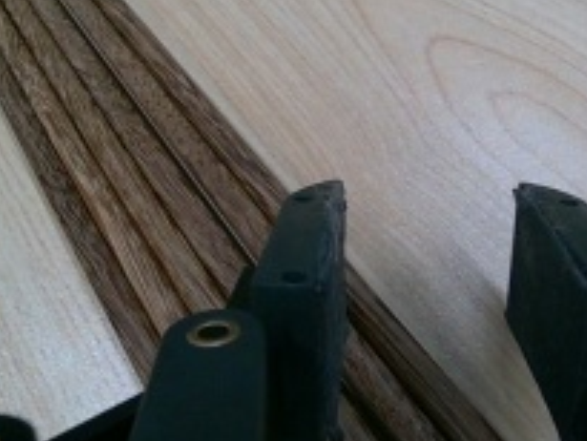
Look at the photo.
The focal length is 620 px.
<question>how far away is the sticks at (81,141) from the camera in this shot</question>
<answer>Relative to the camera, the sticks at (81,141) sits at a depth of 147 mm.</answer>
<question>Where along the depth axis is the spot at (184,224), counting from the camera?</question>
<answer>In camera coordinates, the spot at (184,224) has a depth of 131 mm.</answer>
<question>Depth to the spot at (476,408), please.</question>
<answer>Seen from the camera, the spot at (476,408) lies at a depth of 102 mm.</answer>
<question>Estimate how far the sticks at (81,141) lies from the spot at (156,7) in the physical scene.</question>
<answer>The direct distance between the spot at (156,7) and the sticks at (81,141) works out to 43 mm.</answer>
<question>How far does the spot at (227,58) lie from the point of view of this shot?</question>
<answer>The spot at (227,58) has a depth from the camera of 152 mm.</answer>
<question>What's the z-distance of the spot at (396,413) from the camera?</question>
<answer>Measured from the camera, the spot at (396,413) is 105 mm away.</answer>
